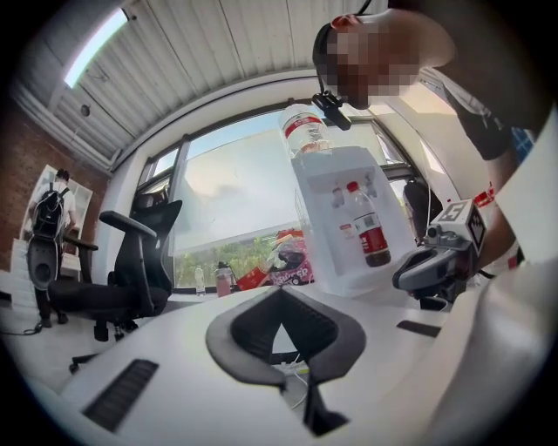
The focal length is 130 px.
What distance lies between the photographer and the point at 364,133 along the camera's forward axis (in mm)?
1176

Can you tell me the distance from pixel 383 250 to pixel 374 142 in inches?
60.46

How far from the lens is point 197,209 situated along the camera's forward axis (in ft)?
3.896

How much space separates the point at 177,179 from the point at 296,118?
5.090 feet

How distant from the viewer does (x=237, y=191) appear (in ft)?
3.825

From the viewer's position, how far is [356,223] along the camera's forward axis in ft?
1.007

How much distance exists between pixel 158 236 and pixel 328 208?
2.817 ft

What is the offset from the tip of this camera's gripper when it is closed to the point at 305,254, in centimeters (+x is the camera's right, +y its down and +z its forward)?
(12.5, 10.5, 52.7)

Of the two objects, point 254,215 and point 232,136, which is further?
point 232,136

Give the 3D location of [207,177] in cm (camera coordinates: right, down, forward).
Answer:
(-78.2, -50.1, 129.1)

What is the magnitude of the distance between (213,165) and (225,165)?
0.175m

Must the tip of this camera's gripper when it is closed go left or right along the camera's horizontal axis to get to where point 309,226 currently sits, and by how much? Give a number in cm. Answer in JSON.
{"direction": "right", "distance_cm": 7.8}

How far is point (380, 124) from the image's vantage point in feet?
3.614

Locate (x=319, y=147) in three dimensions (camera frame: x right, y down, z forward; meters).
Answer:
(0.162, -0.300, 0.469)

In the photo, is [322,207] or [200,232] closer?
[322,207]

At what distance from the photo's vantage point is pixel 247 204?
1110 millimetres

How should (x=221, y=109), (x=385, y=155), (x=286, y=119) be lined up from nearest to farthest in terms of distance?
(x=286, y=119), (x=385, y=155), (x=221, y=109)

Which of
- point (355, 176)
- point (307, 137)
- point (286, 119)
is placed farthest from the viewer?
point (286, 119)

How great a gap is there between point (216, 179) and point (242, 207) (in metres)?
0.481

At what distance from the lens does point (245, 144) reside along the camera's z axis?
1343 mm

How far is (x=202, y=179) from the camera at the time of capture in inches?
51.01

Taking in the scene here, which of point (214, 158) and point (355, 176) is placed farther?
point (214, 158)

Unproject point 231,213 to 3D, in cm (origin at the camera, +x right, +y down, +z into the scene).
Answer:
(-41.3, -8.0, 111.0)

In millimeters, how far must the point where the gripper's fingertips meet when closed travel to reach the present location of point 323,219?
281

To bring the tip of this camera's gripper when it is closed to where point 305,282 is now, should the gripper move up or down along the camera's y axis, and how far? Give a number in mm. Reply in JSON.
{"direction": "down", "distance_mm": 236}

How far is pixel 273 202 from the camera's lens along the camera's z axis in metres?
1.077

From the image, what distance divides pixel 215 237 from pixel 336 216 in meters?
1.015
